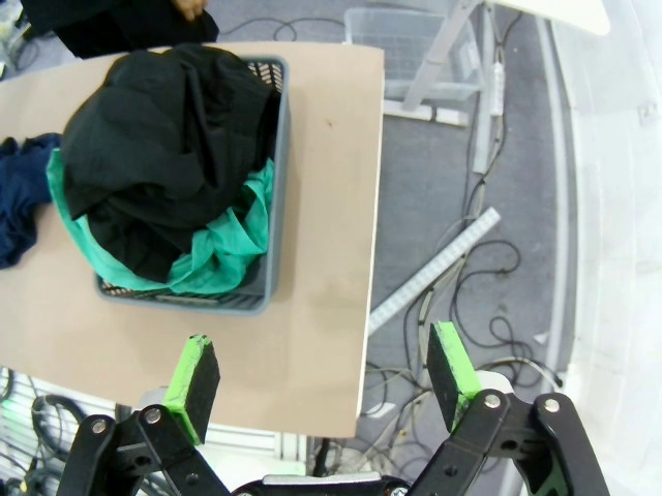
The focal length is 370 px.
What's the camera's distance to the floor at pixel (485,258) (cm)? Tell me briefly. The floor at pixel (485,258) is at a depth of 144.0 cm.
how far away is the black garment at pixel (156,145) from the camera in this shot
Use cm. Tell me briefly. The black garment at pixel (156,145) sits 28.9 cm from the camera.
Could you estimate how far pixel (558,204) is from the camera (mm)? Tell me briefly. Along the camera's viewing axis, pixel (558,204) is 1437 mm out.
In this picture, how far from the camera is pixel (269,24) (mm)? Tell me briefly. The z-distance from the camera to pixel (269,24) is 1447 mm.
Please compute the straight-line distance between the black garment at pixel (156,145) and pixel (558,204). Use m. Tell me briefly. The straight-line distance between the black garment at pixel (156,145) and pixel (558,204) is 1.627 m.
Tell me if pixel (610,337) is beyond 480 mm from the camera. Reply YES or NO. YES
